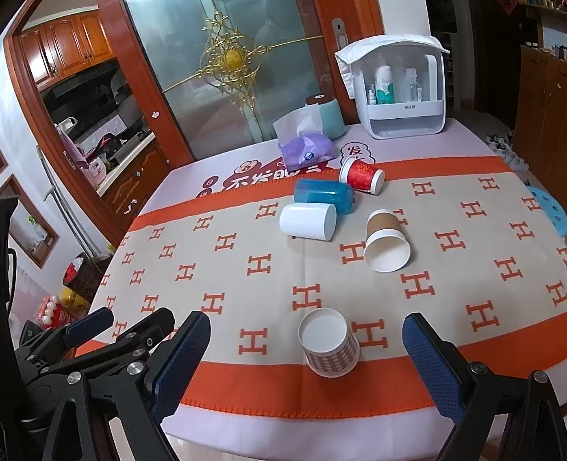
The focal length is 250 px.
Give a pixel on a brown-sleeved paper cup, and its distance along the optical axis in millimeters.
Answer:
(385, 241), 365 millimeters

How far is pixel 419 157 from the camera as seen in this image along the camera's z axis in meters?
0.60

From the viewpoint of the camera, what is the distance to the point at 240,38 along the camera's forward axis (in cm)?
69.9

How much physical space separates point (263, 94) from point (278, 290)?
2.535 feet

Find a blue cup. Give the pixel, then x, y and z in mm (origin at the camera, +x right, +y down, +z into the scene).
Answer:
[324, 196], at (80, -69, 489)

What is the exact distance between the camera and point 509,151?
1544mm

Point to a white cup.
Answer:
(307, 221)

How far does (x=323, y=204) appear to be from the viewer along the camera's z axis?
0.47m

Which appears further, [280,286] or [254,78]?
[254,78]

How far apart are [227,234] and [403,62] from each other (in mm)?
692

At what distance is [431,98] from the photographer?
0.58m

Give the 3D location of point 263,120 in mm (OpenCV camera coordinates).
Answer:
(-88, -448, 947)

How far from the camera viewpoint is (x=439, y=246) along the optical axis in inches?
15.48

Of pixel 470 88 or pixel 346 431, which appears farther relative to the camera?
pixel 470 88

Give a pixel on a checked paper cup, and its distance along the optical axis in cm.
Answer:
(330, 345), 25.1 cm

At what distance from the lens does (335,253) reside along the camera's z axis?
45.3 cm

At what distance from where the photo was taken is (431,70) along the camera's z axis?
51.8cm

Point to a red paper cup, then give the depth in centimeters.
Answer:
[361,176], 50.8 centimeters

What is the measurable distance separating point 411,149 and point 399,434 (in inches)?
27.38

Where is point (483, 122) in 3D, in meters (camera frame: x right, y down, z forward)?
(2.552, -1.490, 2.244)

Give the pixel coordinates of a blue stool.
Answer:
(549, 210)

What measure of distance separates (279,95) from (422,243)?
76.7 cm

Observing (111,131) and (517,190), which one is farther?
(111,131)
